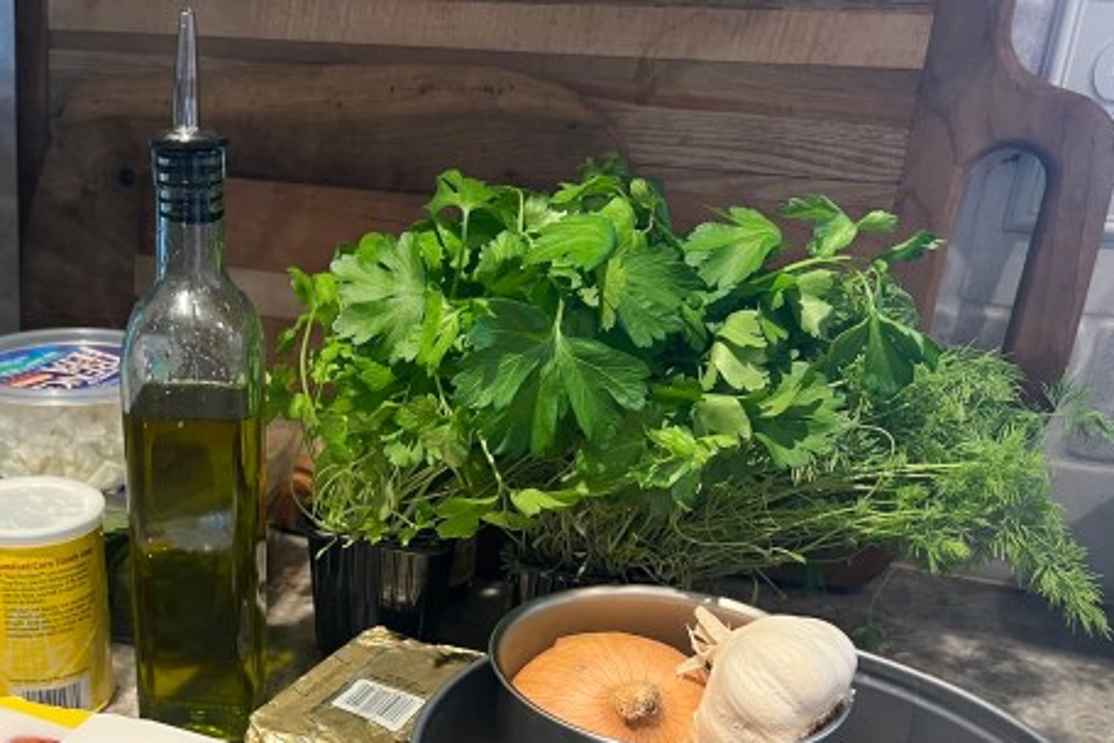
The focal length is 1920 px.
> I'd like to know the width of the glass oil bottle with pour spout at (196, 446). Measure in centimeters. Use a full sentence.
The width of the glass oil bottle with pour spout at (196, 446) is 5.2 centimeters.
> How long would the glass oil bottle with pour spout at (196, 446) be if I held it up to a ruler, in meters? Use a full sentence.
The span of the glass oil bottle with pour spout at (196, 446) along its longest direction is 0.283 meters.
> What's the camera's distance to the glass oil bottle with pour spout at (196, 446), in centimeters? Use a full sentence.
The glass oil bottle with pour spout at (196, 446) lies at roughly 75.4 centimeters from the camera.
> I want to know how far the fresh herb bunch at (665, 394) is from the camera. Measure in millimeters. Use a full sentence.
The fresh herb bunch at (665, 394) has a depth from the camera of 693 millimeters.
